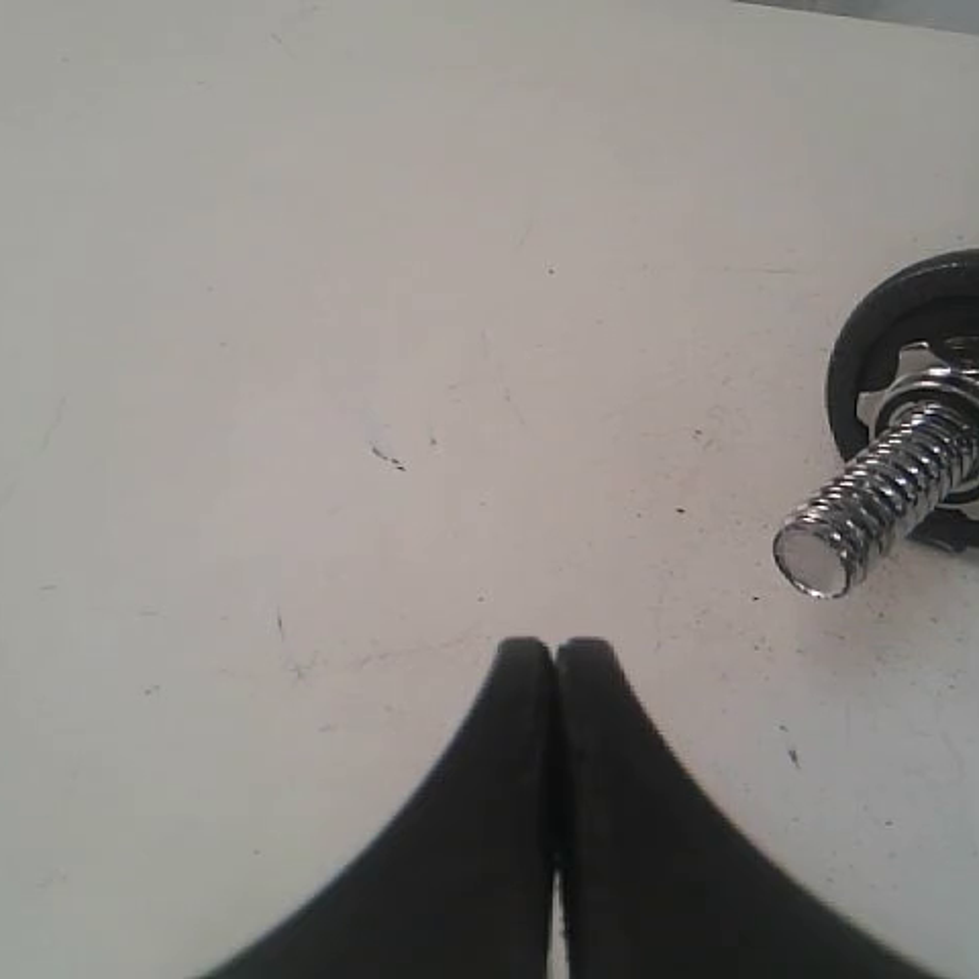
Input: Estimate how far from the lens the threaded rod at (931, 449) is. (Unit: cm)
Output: 24 centimetres
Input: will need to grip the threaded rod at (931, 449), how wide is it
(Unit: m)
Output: 0.02 metres
